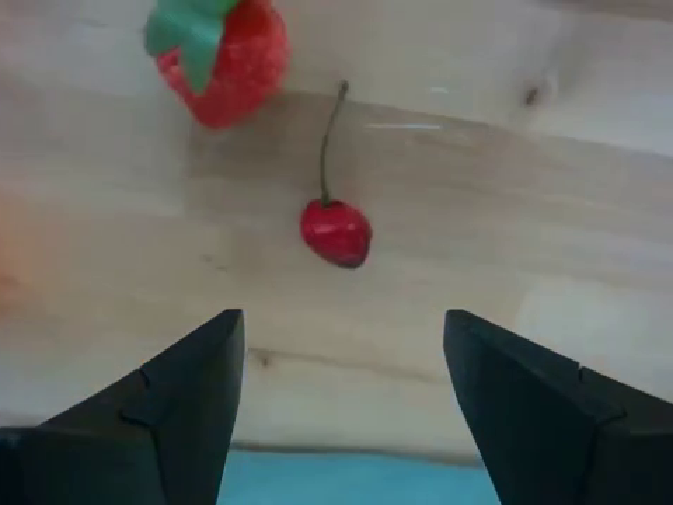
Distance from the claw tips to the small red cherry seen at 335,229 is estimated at 0.037 m.
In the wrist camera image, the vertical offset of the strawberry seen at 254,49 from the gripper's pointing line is 0.062 m up.
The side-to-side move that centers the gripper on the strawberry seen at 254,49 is 0.024 m left.
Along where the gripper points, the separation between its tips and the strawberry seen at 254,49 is 0.015 m.
